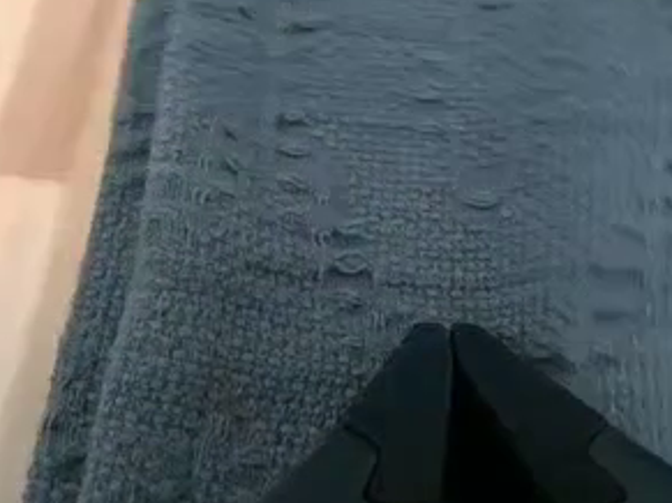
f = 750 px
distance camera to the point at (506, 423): 7 cm
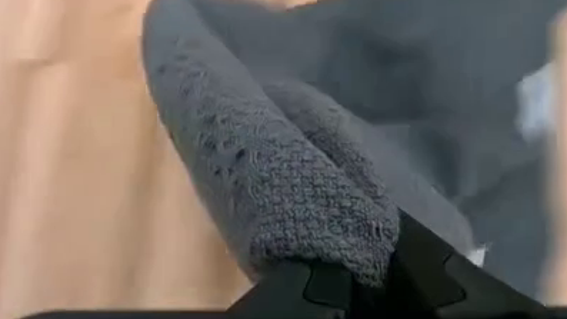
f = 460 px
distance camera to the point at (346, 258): 7 cm
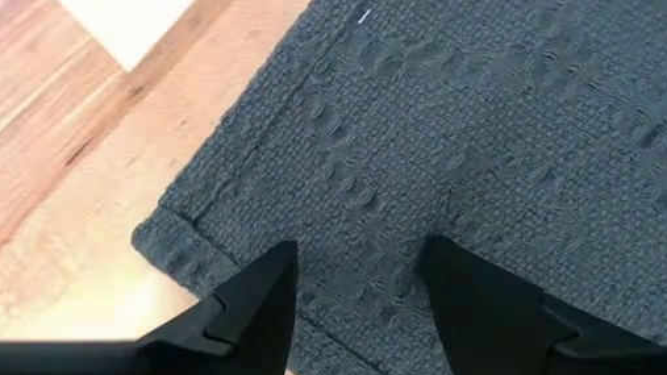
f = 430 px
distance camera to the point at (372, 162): 11 cm
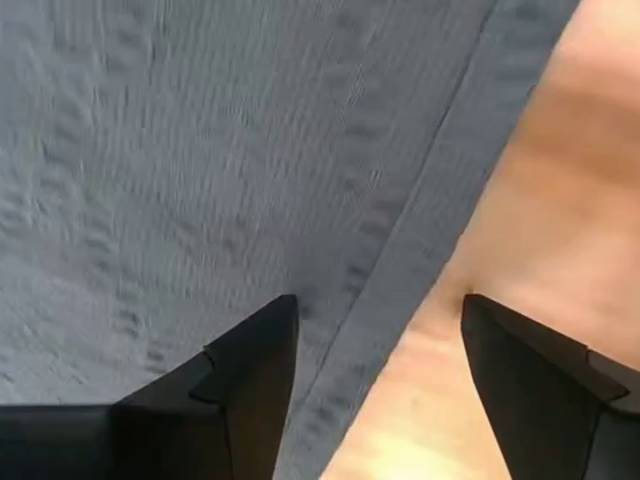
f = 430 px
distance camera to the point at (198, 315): 12 cm
